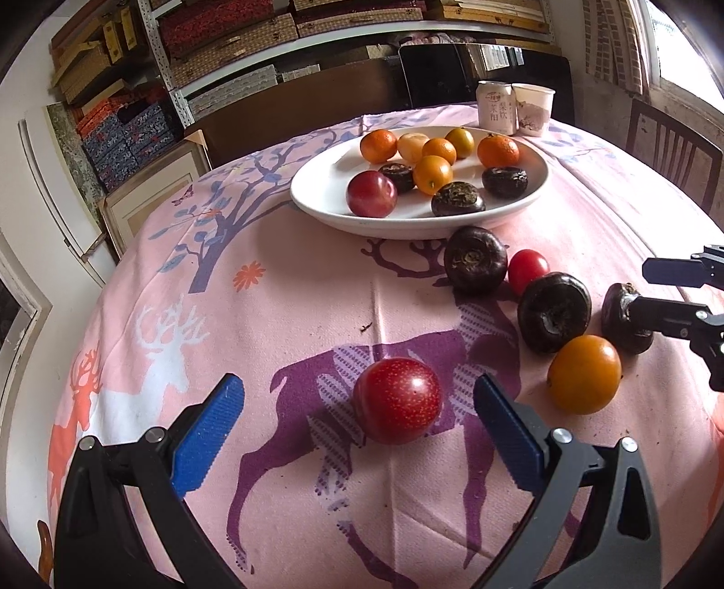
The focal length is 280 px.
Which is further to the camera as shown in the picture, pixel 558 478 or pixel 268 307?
pixel 268 307

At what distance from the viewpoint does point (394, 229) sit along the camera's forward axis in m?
0.175

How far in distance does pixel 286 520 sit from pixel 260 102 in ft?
4.073

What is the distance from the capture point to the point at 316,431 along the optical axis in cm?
12.8

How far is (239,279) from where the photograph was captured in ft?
0.747

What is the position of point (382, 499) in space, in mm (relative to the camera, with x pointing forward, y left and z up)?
(99, -10, -90)

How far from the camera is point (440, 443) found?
112 millimetres

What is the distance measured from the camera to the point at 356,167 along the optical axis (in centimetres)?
31.6

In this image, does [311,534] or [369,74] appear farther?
[369,74]

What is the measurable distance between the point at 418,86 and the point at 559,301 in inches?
45.83

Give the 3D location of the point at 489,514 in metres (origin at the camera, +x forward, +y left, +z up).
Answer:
(0.083, -0.055, -0.093)

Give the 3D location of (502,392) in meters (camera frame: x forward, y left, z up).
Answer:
(0.089, -0.051, -0.035)

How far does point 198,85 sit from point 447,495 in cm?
136.0

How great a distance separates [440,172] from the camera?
0.711ft

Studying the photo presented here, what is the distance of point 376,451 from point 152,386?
173mm

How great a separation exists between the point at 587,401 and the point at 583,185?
0.889 feet

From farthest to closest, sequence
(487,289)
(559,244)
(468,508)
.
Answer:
(559,244) > (487,289) > (468,508)

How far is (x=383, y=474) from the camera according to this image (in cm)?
10.7

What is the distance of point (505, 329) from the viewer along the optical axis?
0.476 ft

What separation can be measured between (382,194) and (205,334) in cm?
17.4

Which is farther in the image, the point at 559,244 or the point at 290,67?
the point at 290,67

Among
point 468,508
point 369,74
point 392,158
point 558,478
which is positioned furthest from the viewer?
point 369,74

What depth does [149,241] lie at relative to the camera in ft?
1.124
